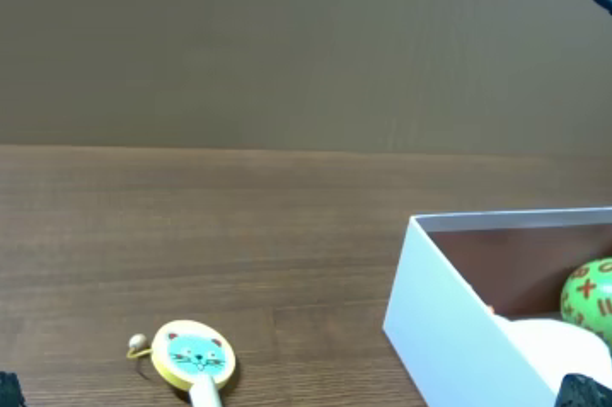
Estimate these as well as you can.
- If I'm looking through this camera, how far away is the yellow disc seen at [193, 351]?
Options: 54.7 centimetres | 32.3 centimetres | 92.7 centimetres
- 32.3 centimetres
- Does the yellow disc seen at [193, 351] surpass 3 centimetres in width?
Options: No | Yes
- Yes
